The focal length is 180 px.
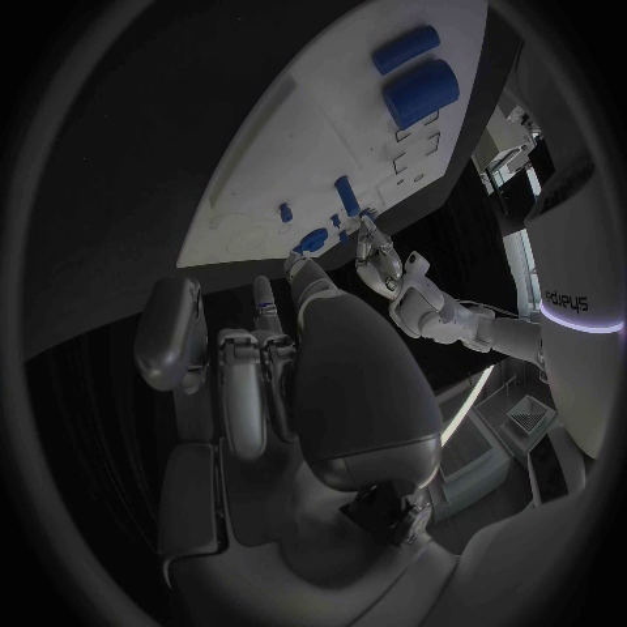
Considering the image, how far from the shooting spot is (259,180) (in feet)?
0.423

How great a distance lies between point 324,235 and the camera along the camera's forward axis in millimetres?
334

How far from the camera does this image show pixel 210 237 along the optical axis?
0.183 meters

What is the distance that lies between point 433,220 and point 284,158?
5.291 feet

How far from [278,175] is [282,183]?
12 mm

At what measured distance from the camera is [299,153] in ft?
0.398

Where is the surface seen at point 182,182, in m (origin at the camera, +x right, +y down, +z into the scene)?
(-0.105, -0.087, 0.107)

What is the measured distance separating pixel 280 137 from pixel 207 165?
0.207 ft

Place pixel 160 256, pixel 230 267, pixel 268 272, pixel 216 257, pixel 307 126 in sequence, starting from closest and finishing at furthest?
pixel 307 126 < pixel 160 256 < pixel 216 257 < pixel 230 267 < pixel 268 272

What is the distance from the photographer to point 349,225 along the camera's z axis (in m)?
0.372

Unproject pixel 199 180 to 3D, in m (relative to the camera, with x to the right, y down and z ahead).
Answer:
(-0.094, -0.091, 0.117)

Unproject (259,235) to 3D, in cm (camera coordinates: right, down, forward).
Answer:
(-7.2, -9.0, 24.0)

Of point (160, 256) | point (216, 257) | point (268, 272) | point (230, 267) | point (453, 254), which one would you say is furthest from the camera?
point (453, 254)

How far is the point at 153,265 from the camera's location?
16.6 centimetres

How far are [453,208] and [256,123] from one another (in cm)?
163.0

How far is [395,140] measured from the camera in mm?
142

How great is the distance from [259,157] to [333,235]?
31.0 centimetres

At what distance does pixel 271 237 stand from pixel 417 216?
1.951 ft

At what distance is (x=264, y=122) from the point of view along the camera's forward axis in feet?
0.286

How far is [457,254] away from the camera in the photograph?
3.654 ft

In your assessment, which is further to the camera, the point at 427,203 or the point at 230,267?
the point at 427,203

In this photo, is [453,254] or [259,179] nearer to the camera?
[259,179]

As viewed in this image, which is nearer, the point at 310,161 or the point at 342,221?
the point at 310,161
